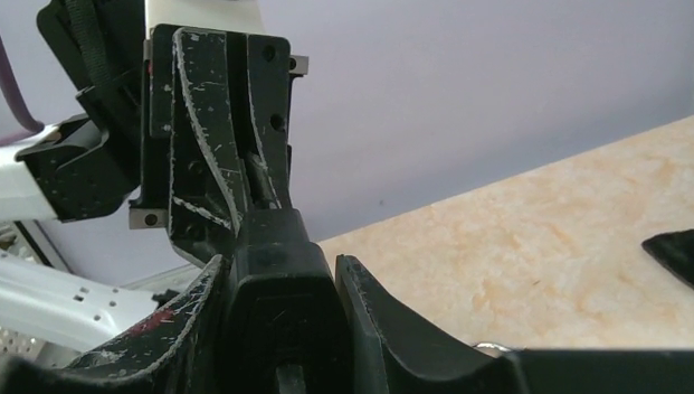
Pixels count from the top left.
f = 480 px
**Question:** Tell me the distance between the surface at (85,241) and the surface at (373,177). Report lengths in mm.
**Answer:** That's roughly 456 millimeters.

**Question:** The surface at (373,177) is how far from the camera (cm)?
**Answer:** The surface at (373,177) sits about 75 centimeters away.

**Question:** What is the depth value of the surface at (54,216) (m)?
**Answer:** I'd estimate 0.32 meters.

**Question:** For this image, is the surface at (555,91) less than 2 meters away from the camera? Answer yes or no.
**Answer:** yes

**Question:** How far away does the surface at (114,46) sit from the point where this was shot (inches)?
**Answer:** That's 10 inches.

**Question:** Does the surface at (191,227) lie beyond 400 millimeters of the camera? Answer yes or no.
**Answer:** no

